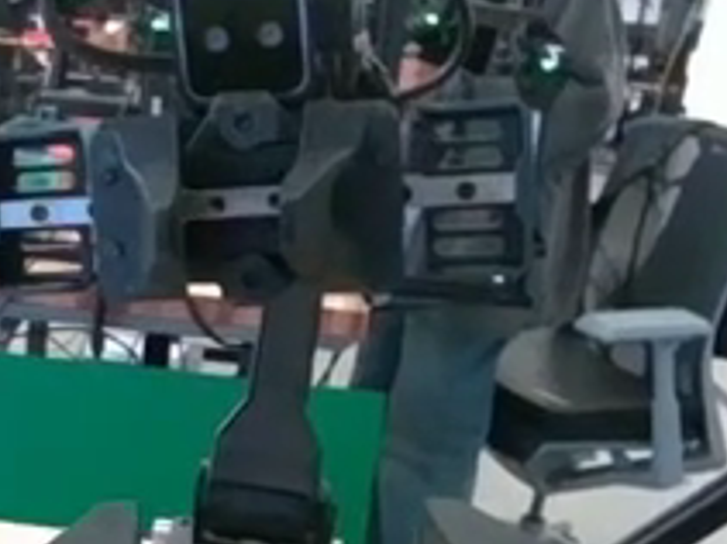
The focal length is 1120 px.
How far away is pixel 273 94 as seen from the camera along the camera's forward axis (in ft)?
1.29

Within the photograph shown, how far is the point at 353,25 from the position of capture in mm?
399

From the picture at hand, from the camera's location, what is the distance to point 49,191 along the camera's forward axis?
0.38 meters

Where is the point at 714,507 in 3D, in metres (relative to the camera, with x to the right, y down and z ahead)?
(0.215, 0.149, 0.727)

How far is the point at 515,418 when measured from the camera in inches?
89.69

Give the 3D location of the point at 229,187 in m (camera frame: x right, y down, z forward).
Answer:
(-0.047, -0.028, 0.380)

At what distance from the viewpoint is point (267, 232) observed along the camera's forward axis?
0.37 metres

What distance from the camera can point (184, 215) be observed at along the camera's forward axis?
1.225ft

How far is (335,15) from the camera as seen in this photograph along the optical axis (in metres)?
0.40

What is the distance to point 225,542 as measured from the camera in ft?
2.35

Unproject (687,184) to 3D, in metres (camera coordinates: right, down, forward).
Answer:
(0.641, -0.171, 2.412)

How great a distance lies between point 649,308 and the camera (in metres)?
2.32
